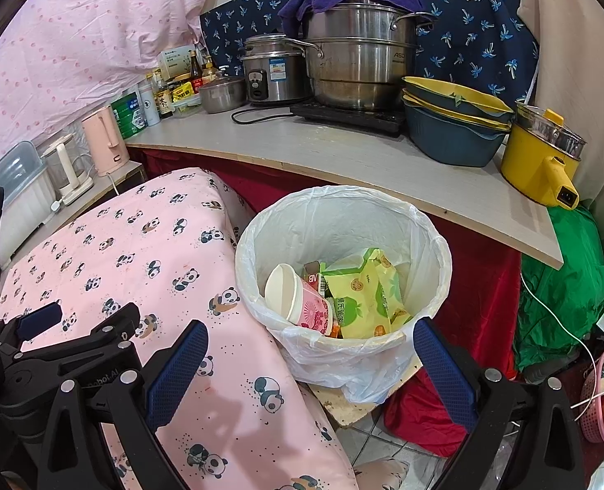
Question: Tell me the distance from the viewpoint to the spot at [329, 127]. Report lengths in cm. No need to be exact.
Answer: 56 cm or so.

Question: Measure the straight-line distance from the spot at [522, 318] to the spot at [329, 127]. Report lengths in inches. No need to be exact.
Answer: Estimated: 26 in.

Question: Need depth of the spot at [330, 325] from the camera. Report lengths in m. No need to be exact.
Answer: That's 0.32 m.

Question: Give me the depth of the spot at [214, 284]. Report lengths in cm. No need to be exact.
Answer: I'd estimate 28 cm.

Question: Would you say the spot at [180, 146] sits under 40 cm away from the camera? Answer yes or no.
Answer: no

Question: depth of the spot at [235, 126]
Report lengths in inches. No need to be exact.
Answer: 25 in.

